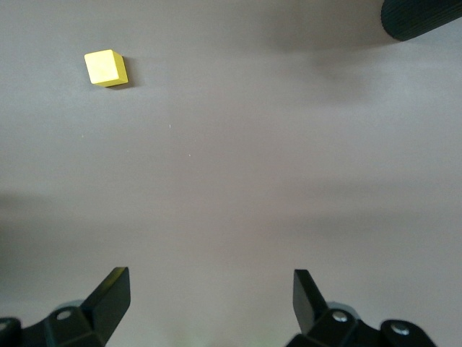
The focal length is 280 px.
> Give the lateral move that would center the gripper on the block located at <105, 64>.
left 20.3 centimeters
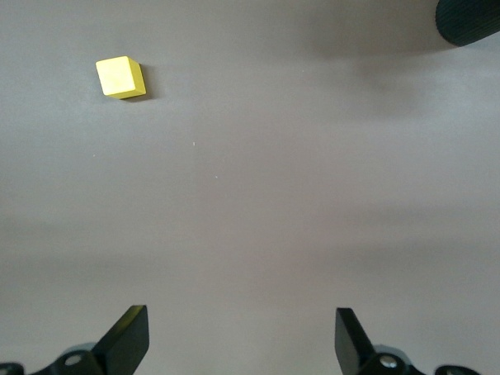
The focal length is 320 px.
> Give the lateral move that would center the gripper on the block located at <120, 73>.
left 20.3 centimeters
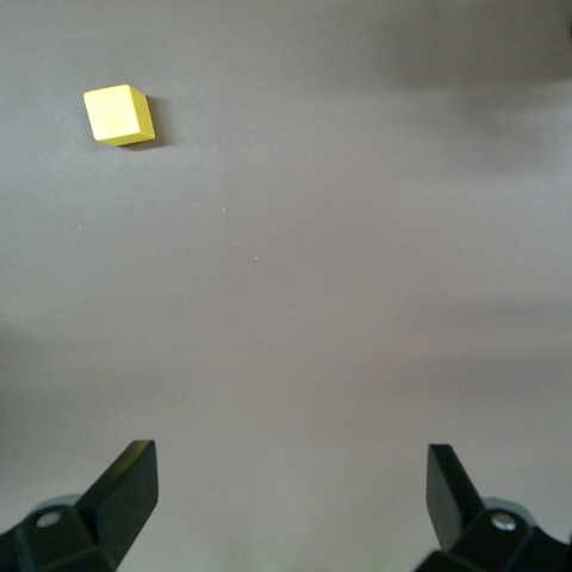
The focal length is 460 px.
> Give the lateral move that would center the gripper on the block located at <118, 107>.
left 20.1 centimeters
